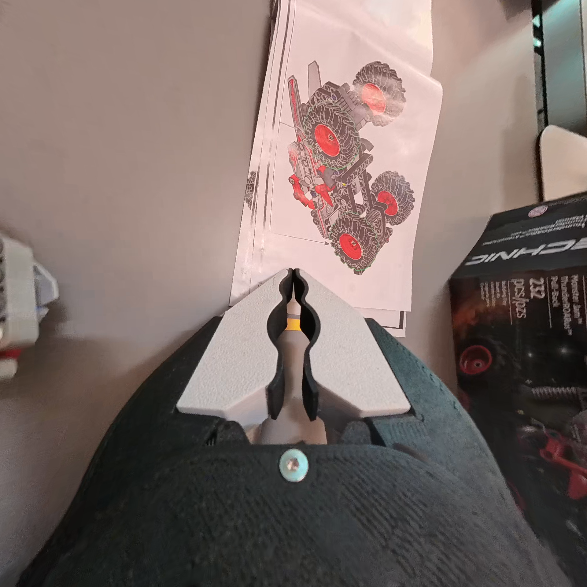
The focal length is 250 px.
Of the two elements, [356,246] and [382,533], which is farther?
[356,246]

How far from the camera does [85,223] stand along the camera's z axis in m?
0.118

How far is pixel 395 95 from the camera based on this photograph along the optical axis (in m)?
0.193

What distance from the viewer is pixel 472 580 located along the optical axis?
37mm

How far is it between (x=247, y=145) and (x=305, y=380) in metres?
0.140

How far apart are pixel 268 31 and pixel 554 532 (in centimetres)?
35.9

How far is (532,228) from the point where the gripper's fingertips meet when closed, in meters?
0.187

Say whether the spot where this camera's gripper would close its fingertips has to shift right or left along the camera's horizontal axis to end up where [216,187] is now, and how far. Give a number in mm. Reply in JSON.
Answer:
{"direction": "left", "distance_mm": 44}

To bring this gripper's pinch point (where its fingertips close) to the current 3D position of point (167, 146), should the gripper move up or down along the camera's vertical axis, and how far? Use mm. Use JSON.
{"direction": "up", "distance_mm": 65}

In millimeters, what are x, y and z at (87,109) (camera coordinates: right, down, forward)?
(-100, -89, 120)

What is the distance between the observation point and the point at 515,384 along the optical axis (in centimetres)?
16.7

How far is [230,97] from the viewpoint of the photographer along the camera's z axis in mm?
146

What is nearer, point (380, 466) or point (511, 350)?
point (380, 466)

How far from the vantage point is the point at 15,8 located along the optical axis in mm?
111

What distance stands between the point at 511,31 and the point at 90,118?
398 millimetres

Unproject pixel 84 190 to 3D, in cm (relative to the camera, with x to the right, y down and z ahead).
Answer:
(-10.0, -4.9, 11.8)

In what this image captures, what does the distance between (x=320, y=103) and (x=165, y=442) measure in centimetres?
20.4

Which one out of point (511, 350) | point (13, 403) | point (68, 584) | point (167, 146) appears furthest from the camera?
point (511, 350)

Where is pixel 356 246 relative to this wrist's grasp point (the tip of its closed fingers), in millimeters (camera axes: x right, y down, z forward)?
(45, -19, 22)

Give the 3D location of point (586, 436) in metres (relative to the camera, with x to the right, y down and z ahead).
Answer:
(0.163, 0.079, 0.137)

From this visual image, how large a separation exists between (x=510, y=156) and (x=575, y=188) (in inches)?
4.56

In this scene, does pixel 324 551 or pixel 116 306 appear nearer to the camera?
pixel 324 551

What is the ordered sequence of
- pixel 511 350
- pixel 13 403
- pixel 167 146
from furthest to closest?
pixel 511 350 > pixel 167 146 > pixel 13 403

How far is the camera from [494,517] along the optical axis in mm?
46

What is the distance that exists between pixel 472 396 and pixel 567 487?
0.063 m

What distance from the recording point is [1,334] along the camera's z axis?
0.062 meters

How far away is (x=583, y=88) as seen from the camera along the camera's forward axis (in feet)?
1.014
